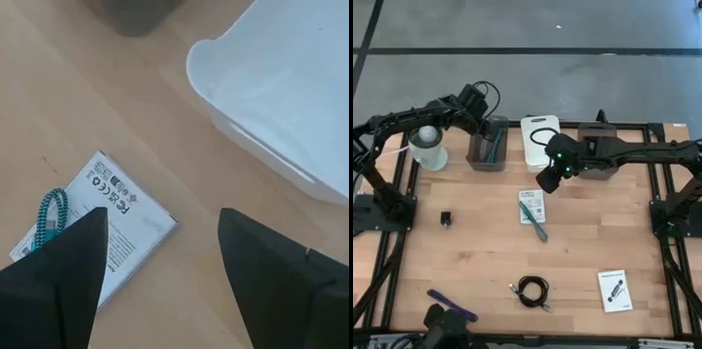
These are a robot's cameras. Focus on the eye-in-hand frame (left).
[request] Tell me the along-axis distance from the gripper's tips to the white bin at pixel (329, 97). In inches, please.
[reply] Roughly 5.3 in.
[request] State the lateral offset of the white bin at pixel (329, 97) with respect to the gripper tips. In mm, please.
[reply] Probably 129 mm to the right.
